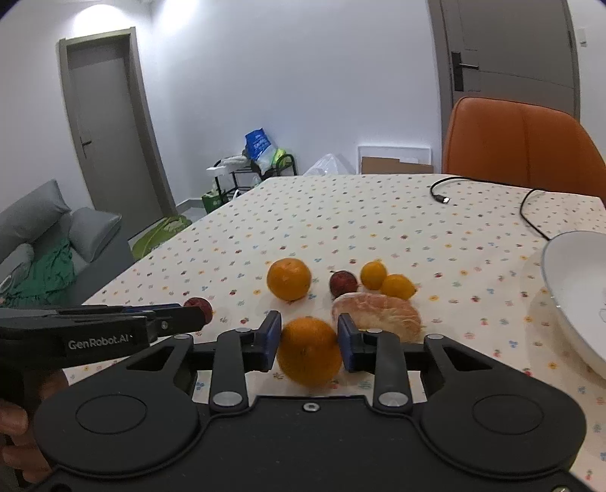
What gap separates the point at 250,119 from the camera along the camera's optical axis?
1894 millimetres

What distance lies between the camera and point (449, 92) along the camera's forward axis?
123.4 centimetres

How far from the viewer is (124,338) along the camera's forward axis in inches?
4.32

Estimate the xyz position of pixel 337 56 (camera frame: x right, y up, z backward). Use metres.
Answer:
(0.155, 1.163, -1.407)

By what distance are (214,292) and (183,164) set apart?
2.608 meters

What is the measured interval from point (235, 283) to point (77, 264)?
150.7 centimetres

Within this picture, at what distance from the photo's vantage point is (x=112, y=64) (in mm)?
1649

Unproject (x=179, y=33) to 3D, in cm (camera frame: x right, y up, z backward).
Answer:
(-112.4, 185.5, -168.1)

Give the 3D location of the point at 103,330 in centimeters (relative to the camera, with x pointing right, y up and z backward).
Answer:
(-9.6, -3.7, -10.1)

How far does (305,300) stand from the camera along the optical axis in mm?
248

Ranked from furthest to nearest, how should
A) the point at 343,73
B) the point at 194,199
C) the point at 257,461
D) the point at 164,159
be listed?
1. the point at 194,199
2. the point at 164,159
3. the point at 343,73
4. the point at 257,461

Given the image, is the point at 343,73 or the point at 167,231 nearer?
the point at 343,73

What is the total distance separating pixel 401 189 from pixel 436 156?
1.280m

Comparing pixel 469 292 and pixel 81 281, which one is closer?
pixel 469 292

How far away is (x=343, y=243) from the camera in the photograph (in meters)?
0.322

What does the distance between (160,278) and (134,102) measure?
258.7 centimetres

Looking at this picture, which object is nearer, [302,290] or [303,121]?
[302,290]

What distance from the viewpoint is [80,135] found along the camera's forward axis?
1.625 m

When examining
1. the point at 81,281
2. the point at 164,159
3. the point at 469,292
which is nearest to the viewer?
the point at 469,292

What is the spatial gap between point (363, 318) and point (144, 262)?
0.313 metres

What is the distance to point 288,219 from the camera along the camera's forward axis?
39.9 cm

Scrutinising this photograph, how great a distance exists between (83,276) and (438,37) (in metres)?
2.285

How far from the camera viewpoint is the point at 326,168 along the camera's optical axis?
163.1cm
